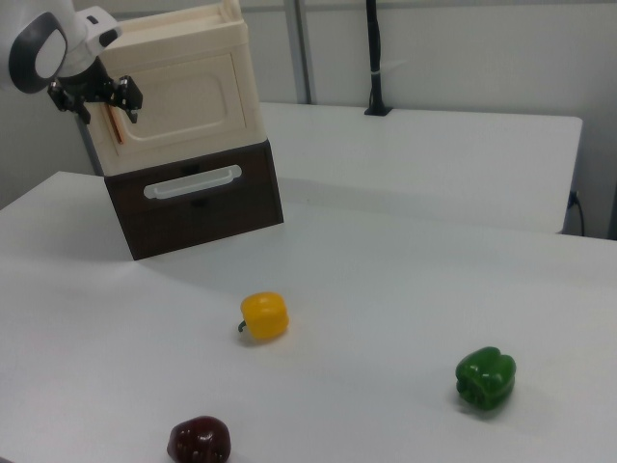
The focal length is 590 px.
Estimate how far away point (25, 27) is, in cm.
76.8
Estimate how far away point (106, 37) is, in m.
0.92
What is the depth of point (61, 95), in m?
1.00
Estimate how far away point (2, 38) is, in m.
0.76
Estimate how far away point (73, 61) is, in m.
0.89
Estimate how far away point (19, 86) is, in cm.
78.5
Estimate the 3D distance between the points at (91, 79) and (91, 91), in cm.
2.4
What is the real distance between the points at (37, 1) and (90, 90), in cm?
19.4
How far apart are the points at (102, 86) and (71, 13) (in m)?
0.16
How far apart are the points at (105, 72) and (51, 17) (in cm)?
17.7
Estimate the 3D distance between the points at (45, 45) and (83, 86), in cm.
16.3
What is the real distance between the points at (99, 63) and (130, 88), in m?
0.07
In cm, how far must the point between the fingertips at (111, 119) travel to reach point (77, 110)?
6.3
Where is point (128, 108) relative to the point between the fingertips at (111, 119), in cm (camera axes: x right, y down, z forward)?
4.8, -0.9, -5.0
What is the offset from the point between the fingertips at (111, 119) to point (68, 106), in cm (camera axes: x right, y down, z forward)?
-6.0, -1.4, -4.5
